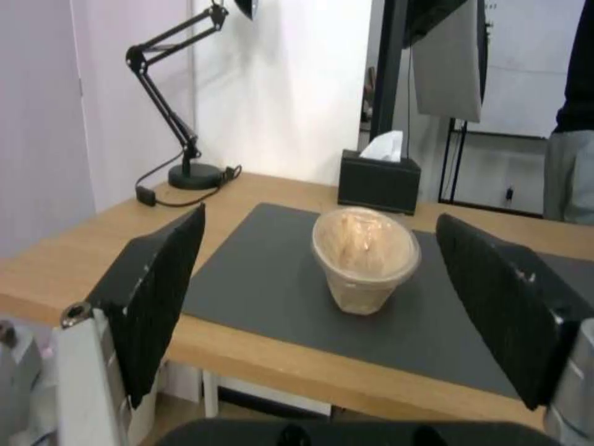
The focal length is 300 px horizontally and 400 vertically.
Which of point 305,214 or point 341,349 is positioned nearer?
point 341,349

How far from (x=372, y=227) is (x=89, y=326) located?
1.535ft

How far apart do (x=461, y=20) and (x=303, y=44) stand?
1174 millimetres

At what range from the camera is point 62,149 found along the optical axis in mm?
940

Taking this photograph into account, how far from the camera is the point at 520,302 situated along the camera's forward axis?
0.081 metres

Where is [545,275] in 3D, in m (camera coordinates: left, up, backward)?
(-0.069, -0.011, -0.082)

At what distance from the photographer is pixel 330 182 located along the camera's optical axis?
0.933 metres

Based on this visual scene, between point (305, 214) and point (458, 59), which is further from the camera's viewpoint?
point (458, 59)

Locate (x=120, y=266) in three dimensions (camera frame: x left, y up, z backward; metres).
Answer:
(0.052, -0.009, -0.088)

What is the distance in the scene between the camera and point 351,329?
0.384m

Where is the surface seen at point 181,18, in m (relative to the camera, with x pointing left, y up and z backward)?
(0.342, 0.458, -0.886)

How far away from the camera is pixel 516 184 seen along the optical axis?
2865mm

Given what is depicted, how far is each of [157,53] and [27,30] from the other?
0.378 m

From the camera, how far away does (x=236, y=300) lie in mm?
412

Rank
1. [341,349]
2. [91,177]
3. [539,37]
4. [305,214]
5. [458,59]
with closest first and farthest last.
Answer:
1. [341,349]
2. [305,214]
3. [91,177]
4. [458,59]
5. [539,37]

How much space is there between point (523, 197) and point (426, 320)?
319.1cm

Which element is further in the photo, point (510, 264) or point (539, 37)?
point (539, 37)

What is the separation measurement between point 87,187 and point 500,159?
325.5 centimetres

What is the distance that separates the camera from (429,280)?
497mm

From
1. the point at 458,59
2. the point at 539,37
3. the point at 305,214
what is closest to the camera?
the point at 305,214

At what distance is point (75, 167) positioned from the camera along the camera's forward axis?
0.994m

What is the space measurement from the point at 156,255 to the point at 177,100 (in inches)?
37.32

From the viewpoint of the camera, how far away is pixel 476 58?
1594mm
